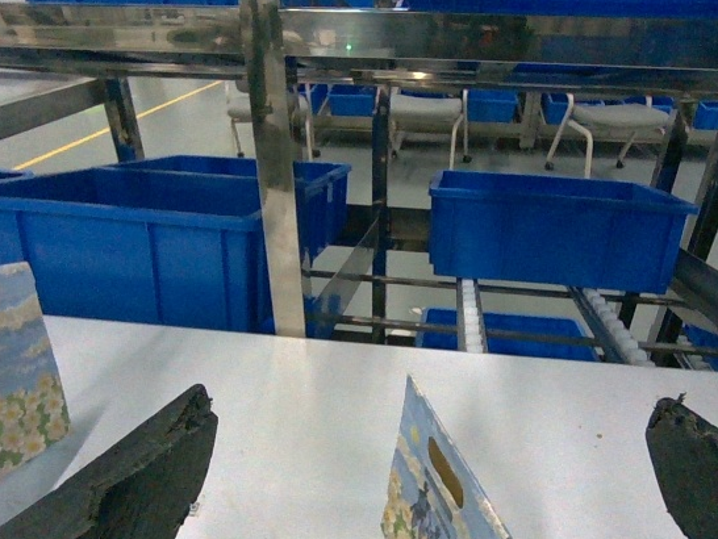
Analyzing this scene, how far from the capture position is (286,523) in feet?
1.352

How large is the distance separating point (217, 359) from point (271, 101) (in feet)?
0.936

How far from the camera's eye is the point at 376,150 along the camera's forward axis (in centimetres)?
122.3

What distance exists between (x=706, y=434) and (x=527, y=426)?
0.444 metres

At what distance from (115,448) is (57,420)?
0.477 metres

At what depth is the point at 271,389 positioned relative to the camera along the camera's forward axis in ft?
1.811

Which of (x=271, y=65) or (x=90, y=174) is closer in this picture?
(x=271, y=65)

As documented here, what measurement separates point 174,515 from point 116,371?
554 millimetres

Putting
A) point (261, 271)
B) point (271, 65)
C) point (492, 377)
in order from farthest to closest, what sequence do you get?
point (261, 271)
point (492, 377)
point (271, 65)

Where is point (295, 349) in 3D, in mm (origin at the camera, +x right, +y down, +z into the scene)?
(-72, 92, 609)

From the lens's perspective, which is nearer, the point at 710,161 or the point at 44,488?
the point at 44,488

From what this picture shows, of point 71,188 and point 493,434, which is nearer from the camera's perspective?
point 493,434

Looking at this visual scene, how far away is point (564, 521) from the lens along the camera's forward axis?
40.4 cm

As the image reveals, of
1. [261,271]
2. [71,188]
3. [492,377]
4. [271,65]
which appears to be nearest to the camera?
[271,65]

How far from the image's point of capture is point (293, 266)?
58.6 cm

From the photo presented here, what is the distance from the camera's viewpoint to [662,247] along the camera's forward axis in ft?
3.083

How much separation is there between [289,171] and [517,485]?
14.20 inches

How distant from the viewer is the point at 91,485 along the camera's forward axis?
7.2 cm

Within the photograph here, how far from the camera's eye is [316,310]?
73.1cm

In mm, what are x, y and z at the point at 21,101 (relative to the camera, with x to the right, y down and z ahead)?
(-667, -332, 1082)

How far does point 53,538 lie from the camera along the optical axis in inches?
2.50

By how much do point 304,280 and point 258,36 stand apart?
25.6 cm

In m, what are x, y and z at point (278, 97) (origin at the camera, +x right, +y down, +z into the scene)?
(-0.075, -0.160, 0.499)
